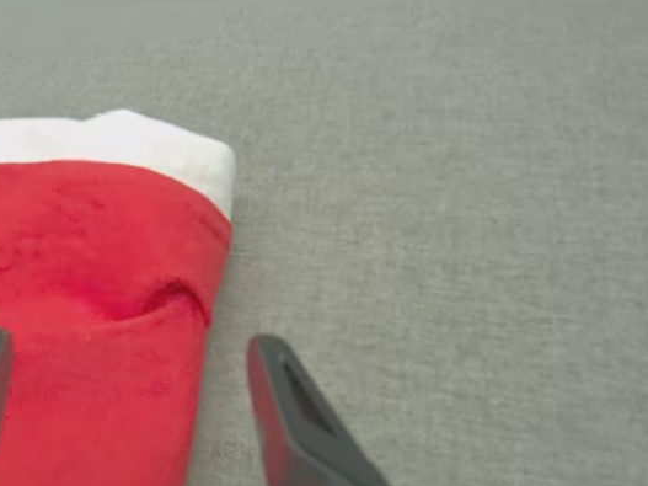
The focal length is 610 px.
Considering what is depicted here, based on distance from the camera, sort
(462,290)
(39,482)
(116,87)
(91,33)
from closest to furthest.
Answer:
(39,482) < (462,290) < (116,87) < (91,33)

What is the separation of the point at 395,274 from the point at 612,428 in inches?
2.79

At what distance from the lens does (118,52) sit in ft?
1.010

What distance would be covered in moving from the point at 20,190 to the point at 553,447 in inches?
6.59

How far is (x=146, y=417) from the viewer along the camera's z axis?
151mm

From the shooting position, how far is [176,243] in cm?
16.9

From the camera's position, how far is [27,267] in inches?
6.63

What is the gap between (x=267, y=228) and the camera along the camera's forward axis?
221mm

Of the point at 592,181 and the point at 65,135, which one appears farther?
the point at 592,181

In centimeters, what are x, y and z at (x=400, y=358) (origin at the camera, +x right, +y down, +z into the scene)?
(2.2, 3.4, 18.9)

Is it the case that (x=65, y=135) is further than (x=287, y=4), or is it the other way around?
(x=287, y=4)

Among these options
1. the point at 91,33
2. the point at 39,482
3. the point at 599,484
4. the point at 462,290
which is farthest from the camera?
the point at 91,33

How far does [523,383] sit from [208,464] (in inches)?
3.55

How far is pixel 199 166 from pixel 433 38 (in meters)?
0.149

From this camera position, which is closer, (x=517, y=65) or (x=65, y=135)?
(x=65, y=135)

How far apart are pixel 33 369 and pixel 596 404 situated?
0.153 m

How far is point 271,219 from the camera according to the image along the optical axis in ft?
0.734

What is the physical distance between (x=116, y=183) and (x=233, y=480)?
0.093m

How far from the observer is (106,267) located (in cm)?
16.6

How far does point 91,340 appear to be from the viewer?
0.515 ft

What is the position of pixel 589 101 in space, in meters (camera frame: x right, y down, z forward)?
(0.092, -0.050, 0.260)

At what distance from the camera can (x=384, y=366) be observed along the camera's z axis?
188 millimetres

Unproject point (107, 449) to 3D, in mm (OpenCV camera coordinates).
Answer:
(-54, 53, 144)
